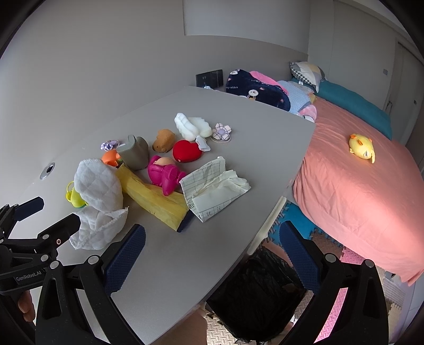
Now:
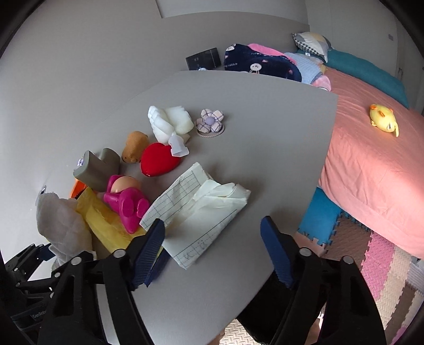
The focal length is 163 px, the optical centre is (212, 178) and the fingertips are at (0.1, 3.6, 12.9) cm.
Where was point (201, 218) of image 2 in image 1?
[222, 193]
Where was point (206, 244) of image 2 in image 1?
[220, 209]
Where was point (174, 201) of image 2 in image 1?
[204, 176]
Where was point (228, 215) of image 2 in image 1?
[237, 195]
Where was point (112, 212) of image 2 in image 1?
[147, 183]
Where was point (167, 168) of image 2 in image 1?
[193, 158]
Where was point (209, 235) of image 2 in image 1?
[224, 204]
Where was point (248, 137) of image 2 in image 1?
[247, 146]
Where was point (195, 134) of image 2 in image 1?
[210, 139]
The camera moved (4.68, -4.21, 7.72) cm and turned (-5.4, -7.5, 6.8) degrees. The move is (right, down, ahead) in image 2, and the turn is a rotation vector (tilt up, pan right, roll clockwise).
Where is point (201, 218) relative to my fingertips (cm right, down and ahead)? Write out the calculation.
Match in image 1: (222, 193)
Lens distortion: small
Corrected for the turn = (222, 193) rotated by (5.4, 7.5, -6.8) degrees = (244, 175)
Shift in x = 244 - 201 = 43 px
Pixels from centre = 244 - 212 = 32 px
Depth = (focal length * move right - pixels from centre * move ahead) / shift = (163 * 4.68 - 32 * 7.72) / 43 = (762.84 - 247.04) / 43 = 515.8 / 43 = 12.0 cm
Right of the camera ~ -0.8 cm
Down from the camera ~ 3.1 cm
Offset = (right, down, depth) - fingertips = (-0.8, 3.1, 12.0) - (0.1, 3.6, 12.9) = (-0.9, -0.5, -0.9) cm
Between the fingers? yes
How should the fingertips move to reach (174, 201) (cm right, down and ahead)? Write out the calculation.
Match in image 1: (204, 176)
Lens distortion: small
Corrected for the turn = (204, 176) rotated by (5.4, 7.5, -6.8) degrees = (224, 160)
Shift in x = 224 - 174 = 50 px
Pixels from centre = 224 - 212 = 12 px
Depth = (focal length * move right - pixels from centre * move ahead) / shift = (163 * 4.68 - 12 * 7.72) / 50 = (762.84 - 92.64) / 50 = 670.2 / 50 = 13.4 cm
Right of the camera = (x - centre x) * depth / focal length = (174 - 212) * 13.4 / 163 = -3.1 cm
Down from the camera = (y - centre y) * depth / focal length = (201 - 178) * 13.4 / 163 = 1.9 cm
Offset = (right, down, depth) - fingertips = (-3.1, 1.9, 13.4) - (0.1, 3.6, 12.9) = (-3.2, -1.7, 0.5) cm
Between the fingers? maybe
